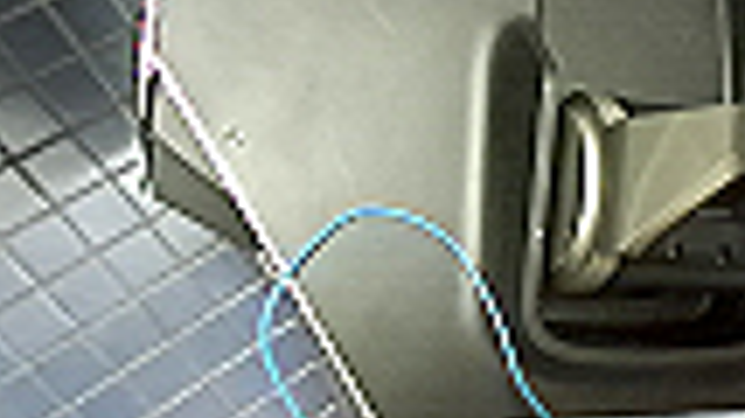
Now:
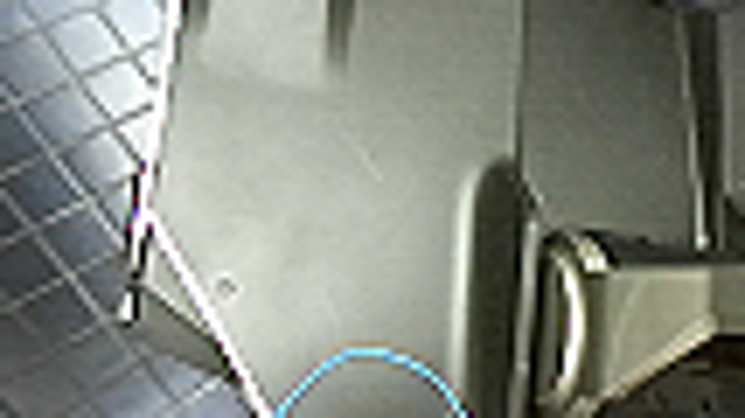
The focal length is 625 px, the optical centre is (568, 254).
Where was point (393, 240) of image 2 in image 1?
[406, 97]
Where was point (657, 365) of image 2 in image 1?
[678, 211]
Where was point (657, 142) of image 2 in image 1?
[686, 13]
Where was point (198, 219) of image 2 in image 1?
[205, 65]
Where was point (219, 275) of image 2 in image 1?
[227, 124]
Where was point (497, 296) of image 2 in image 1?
[514, 158]
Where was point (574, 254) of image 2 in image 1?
[595, 114]
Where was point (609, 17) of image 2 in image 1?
out of view
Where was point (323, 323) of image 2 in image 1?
[336, 179]
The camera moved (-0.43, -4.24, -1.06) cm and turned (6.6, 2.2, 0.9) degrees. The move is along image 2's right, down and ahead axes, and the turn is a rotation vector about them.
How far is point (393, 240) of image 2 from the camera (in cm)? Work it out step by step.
In image 1: (406, 97)
Lens distortion: small
Corrected for the turn = (406, 97) rotated by (-6.6, -2.2, -0.9) degrees = (382, 173)
Shift in y = 173 - 240 = -67 px
Pixels from centre = 173 - 254 = -81 px
Depth = (focal length * move down - pixels from centre * move ahead) / shift = (625 * (-4.24) - (-81) * (-1.06)) / (-67) = (-2650 - 85.86) / (-67) = -2735.86 / (-67) = 40.8 cm
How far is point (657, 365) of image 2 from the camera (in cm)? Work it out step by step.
In image 1: (678, 211)
Lens distortion: small
Corrected for the turn = (678, 211) rotated by (-6.6, -2.2, -0.9) degrees = (653, 282)
Shift in y = 282 - 365 = -83 px
Pixels from centre = 282 - 254 = 28 px
Depth = (focal length * move down - pixels from centre * move ahead) / shift = (625 * (-4.24) - 28 * (-1.06)) / (-83) = (-2650 - (-29.68)) / (-83) = -2620.32 / (-83) = 31.6 cm
